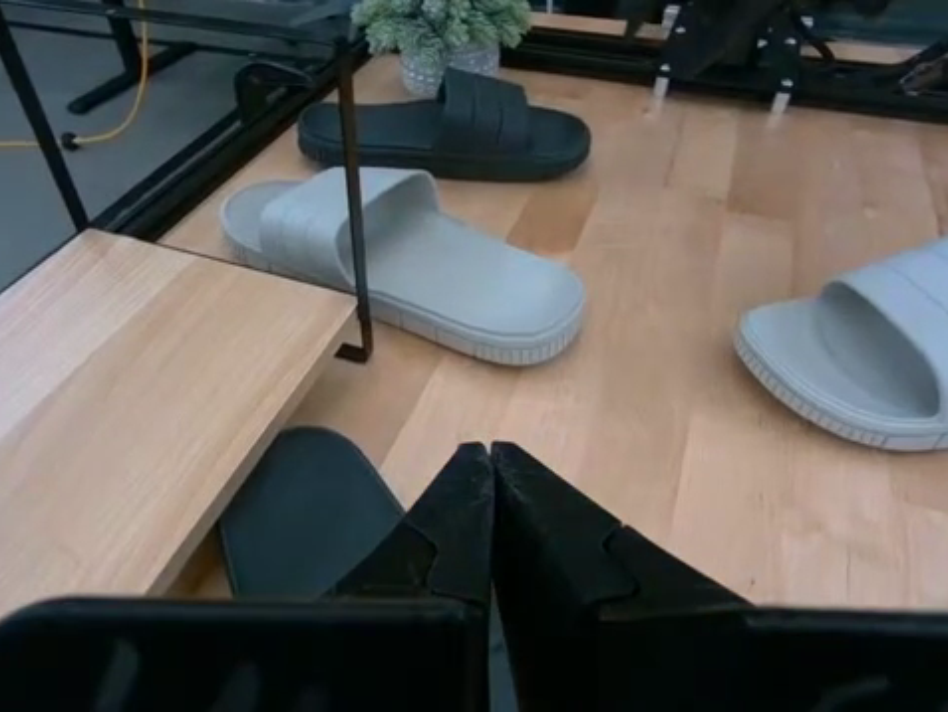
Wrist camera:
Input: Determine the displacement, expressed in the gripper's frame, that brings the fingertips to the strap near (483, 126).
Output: Right by 4.3 centimetres, then up by 5.9 centimetres, then forward by 43.6 centimetres
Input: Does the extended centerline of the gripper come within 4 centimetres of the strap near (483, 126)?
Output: No
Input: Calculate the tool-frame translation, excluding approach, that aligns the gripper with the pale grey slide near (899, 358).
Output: Right by 23.5 centimetres, then down by 5.1 centimetres
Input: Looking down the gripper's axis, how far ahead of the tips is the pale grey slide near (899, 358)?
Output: 20.8 centimetres
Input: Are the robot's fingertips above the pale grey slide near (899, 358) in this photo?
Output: No
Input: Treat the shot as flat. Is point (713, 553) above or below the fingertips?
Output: Below
